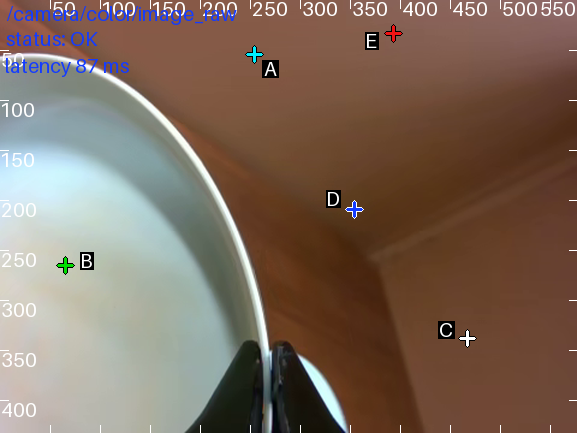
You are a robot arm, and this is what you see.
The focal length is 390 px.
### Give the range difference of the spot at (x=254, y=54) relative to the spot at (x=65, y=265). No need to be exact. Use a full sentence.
The depth of the spot at (x=254, y=54) exceeds that of the spot at (x=65, y=265) by 398 mm.

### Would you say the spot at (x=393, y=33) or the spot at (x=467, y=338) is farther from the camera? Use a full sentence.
Between the spot at (x=393, y=33) and the spot at (x=467, y=338), the object deeper in the scene is the spot at (x=467, y=338).

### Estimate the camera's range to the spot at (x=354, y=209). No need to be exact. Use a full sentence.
The camera sees the spot at (x=354, y=209) at a depth of 770 mm.

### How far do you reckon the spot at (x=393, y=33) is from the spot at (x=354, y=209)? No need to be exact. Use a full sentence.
The distance from the spot at (x=393, y=33) to the spot at (x=354, y=209) is 341 mm.

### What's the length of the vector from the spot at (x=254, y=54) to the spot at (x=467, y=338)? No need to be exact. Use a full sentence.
Going straight from the spot at (x=254, y=54) to the spot at (x=467, y=338) covers 577 mm.

